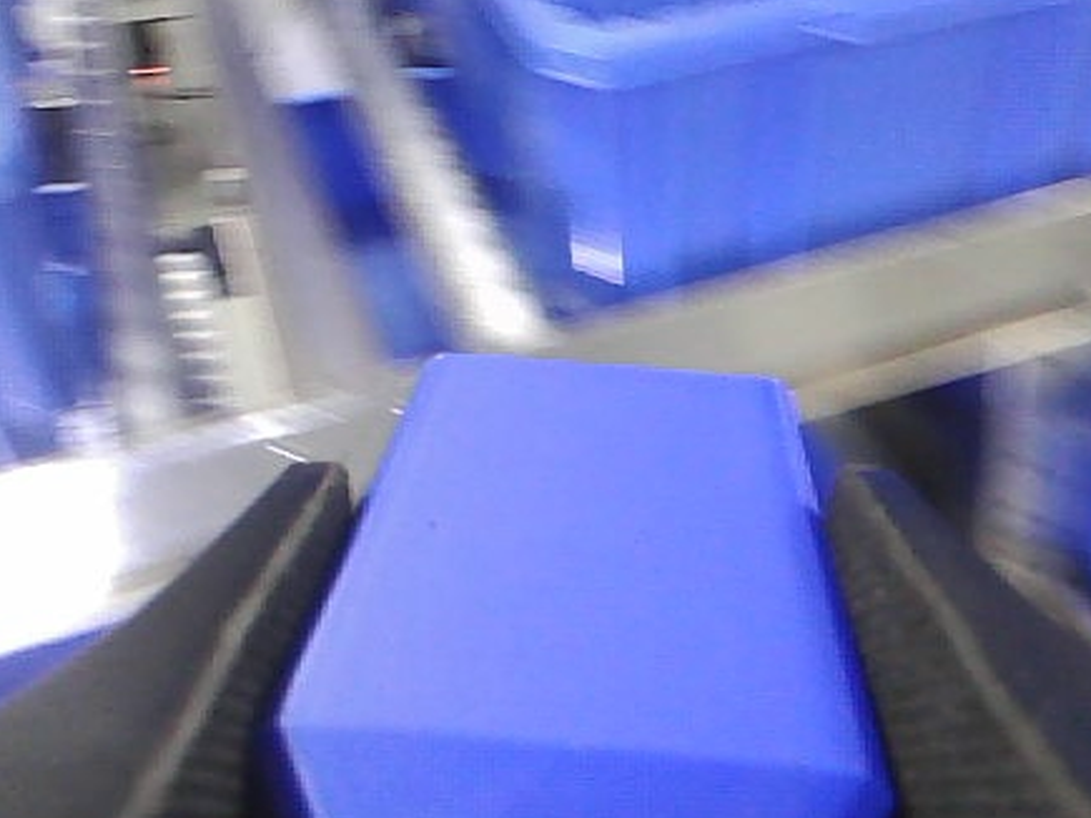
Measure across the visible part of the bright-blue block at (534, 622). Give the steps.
Real size ≈ 4.2 cm
Opposite edges: (317, 622), (843, 622)
Apparent size = 843 − 317 = 526 px
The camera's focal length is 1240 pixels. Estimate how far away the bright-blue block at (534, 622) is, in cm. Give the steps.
Distance = focal length × real size / apparent size = 1240 × 4.2 / 526 = 9.9 cm
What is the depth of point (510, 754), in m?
0.082
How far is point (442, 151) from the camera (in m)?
0.751
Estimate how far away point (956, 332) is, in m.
0.725
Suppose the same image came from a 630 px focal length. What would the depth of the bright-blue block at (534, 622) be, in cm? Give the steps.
Distance = focal length × real size / apparent size = 630 × 4.2 / 526 = 5.0 cm
